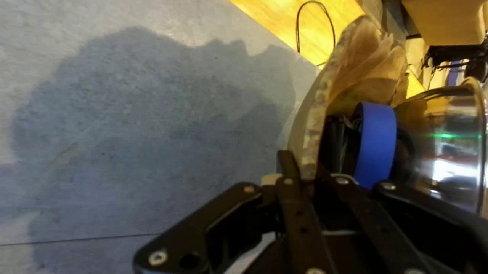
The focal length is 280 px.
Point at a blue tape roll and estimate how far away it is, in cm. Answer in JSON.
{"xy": [378, 133], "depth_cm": 18.6}
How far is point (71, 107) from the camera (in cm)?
18.9
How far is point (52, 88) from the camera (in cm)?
17.9
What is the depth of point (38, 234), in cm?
19.0
